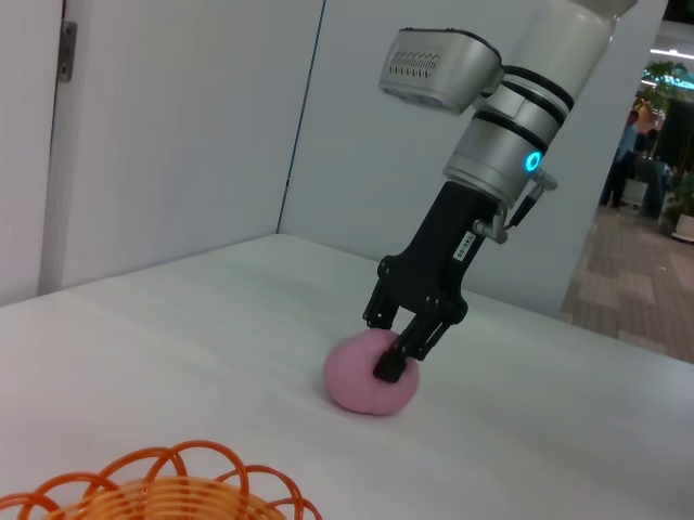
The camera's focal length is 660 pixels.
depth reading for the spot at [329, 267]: 855 millimeters
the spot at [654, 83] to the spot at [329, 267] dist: 4053 millimeters
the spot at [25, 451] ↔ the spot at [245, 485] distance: 141 millimeters
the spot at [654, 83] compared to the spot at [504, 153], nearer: The spot at [504, 153]
